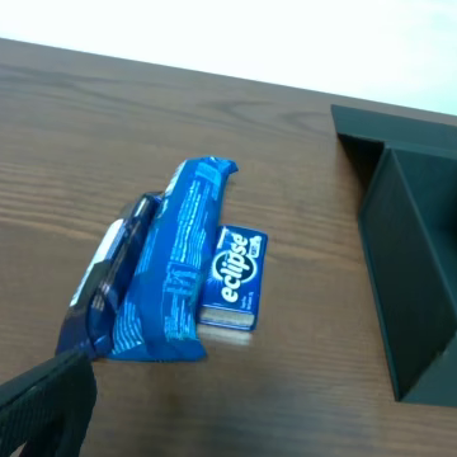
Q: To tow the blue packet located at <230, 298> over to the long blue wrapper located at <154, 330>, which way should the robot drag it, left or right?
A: left
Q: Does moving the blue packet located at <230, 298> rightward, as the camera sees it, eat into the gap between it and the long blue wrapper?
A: no
